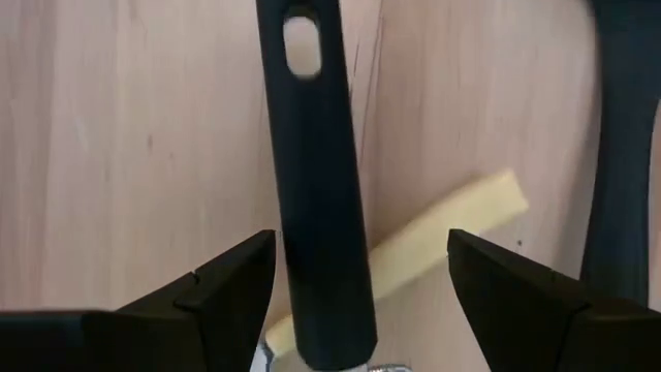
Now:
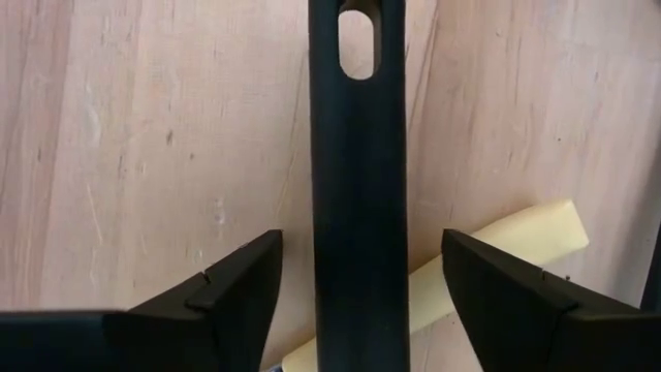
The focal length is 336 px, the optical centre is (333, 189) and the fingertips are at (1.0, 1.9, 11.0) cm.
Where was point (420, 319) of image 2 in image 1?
[385, 285]
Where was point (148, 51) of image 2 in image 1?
[124, 68]
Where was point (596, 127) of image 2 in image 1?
[533, 106]
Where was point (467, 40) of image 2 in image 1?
[410, 36]
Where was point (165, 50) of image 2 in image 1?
[140, 64]
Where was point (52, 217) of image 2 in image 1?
[48, 223]
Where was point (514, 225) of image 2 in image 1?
[462, 198]
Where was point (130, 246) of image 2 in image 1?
[122, 242]
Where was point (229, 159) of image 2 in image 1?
[206, 155]
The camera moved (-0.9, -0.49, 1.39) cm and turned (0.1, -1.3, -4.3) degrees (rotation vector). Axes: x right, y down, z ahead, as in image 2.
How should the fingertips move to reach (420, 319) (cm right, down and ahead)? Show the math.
In image 1: (385, 285)
Lens distortion: small
Corrected for the turn = (385, 285) rotated by (-0.1, 1.3, 4.3) degrees = (385, 290)
Parallax in x = 385 − 420 = -35 px
Pixels from centre = 385 − 333 = 52 px
Depth = (focal length × move right − pixels from centre × move ahead) / parallax = (336 × (-0.9) − 52 × 1.39) / (-35) = (-302.4 − 72.28) / (-35) = -374.68 / (-35) = 10.7 cm
Right of the camera = (x − centre x) × depth / focal length = (420 − 333) × 10.7 / 336 = 2.8 cm
Down from the camera = (y − centre y) × depth / focal length = (319 − 189) × 10.7 / 336 = 4.1 cm
Offset = (right, down, depth) − fingertips = (2.8, 4.1, 10.7) − (1.0, 1.9, 11.0) = (1.8, 2.2, -0.3) cm
Between the fingers? no
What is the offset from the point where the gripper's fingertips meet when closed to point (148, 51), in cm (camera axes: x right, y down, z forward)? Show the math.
In image 1: (124, 68)
Lens distortion: small
Corrected for the turn = (124, 68) rotated by (-0.1, 1.3, 4.3) degrees = (144, 55)
Parallax in x = 144 − 148 = -4 px, too small to triangulate
Depth ≈ 10.2 cm
Right of the camera = (x − centre x) × depth / focal length = (148 − 333) × 10.2 / 336 = -5.6 cm
Down from the camera = (y − centre y) × depth / focal length = (51 − 189) × 10.2 / 336 = -4.2 cm
Offset = (right, down, depth) − fingertips = (-5.6, -4.2, 10.2) − (1.0, 1.9, 11.0) = (-6.6, -6.1, -0.8) cm
Between the fingers? no
